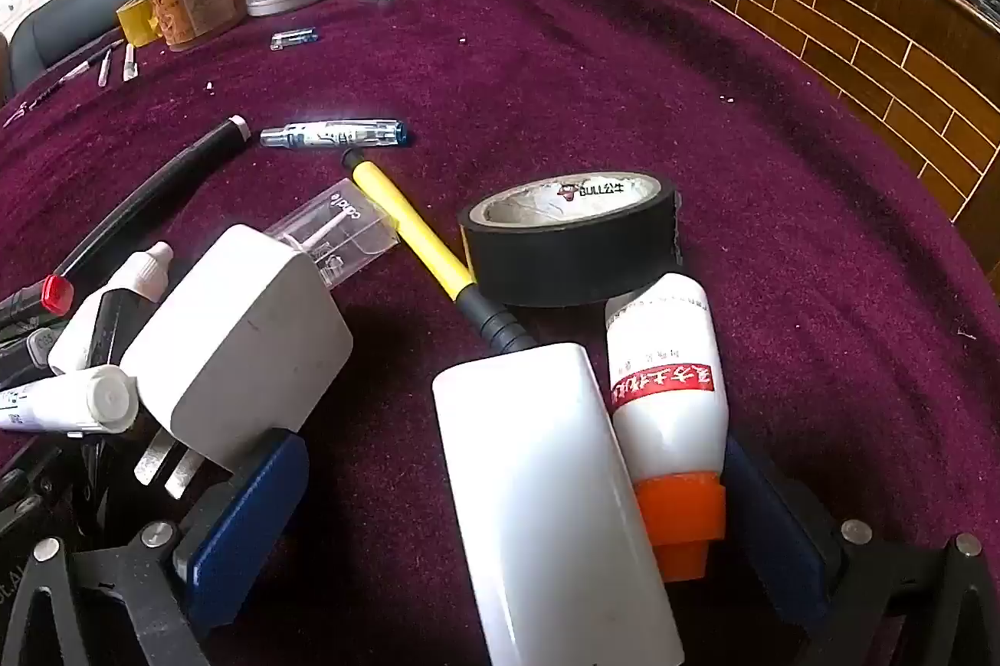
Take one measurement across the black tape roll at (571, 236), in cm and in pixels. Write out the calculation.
True size ≈ 5.2 cm
Edges: (466, 255), (676, 225)
Apparent size = sqrt((676 - 466)^2 + (255 - 225)^2) = 212 px
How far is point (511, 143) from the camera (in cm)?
18.1
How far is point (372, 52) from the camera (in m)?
0.240
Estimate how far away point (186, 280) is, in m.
0.090
